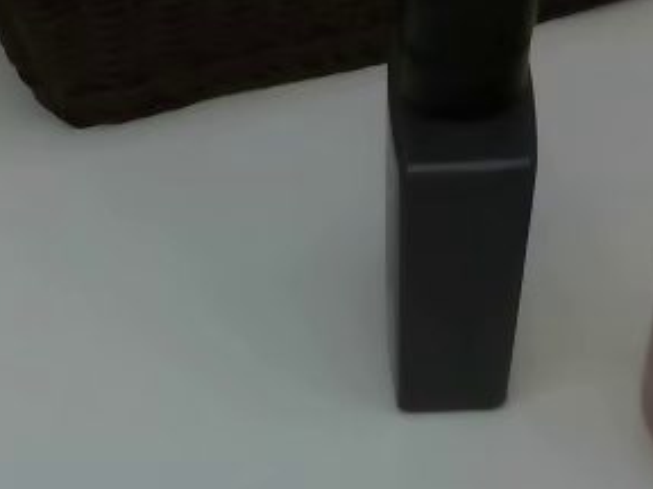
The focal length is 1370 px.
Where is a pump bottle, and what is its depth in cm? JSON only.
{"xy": [465, 220], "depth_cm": 35.5}
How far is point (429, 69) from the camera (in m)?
0.341
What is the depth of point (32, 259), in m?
0.480
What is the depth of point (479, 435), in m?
0.419
